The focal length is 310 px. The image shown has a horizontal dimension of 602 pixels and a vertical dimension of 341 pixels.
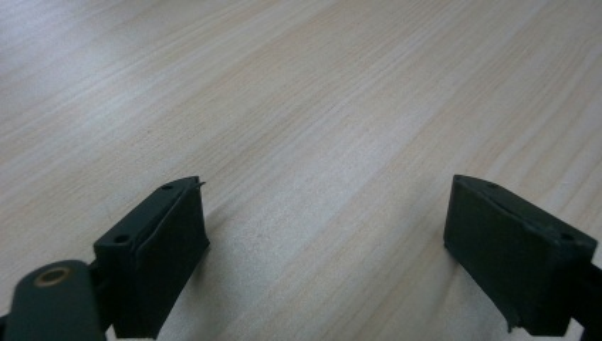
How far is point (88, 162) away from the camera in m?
0.12

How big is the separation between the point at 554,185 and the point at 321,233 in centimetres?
9.1

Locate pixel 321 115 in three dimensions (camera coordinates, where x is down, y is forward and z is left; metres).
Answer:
(-0.023, 0.129, -0.009)

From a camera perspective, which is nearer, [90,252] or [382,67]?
[90,252]

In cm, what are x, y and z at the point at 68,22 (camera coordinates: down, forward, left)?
(-7.6, 15.6, 11.9)

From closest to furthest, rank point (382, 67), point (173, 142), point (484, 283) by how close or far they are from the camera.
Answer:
point (484, 283) < point (173, 142) < point (382, 67)

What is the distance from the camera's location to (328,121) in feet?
0.42

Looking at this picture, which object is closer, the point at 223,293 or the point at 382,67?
the point at 223,293

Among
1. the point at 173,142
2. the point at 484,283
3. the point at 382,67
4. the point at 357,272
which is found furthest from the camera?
the point at 382,67

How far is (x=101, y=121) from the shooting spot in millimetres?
127

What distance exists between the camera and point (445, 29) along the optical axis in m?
0.16

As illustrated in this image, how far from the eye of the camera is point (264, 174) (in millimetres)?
116

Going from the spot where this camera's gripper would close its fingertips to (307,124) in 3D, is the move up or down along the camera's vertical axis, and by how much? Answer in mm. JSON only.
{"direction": "up", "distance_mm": 27}

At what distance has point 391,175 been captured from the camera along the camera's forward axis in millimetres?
116

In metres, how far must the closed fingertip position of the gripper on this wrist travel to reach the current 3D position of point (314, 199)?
0.006

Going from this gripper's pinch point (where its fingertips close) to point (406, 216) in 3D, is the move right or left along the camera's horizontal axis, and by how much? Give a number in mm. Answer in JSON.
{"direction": "right", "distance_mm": 28}

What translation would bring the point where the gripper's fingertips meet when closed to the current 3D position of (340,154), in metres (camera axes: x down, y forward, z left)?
(-0.014, 0.007, -0.006)

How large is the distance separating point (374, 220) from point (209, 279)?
58 millimetres

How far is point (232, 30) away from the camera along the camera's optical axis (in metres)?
0.15

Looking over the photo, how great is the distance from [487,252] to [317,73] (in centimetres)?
10.0

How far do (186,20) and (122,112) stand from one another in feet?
0.21

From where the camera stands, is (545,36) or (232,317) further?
(545,36)

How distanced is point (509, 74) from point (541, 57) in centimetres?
2.3

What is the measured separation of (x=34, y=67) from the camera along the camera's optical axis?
14.1cm

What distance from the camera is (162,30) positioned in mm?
154

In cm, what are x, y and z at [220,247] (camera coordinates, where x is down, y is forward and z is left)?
(2.6, 10.2, 2.7)

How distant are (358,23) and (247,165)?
9.8cm
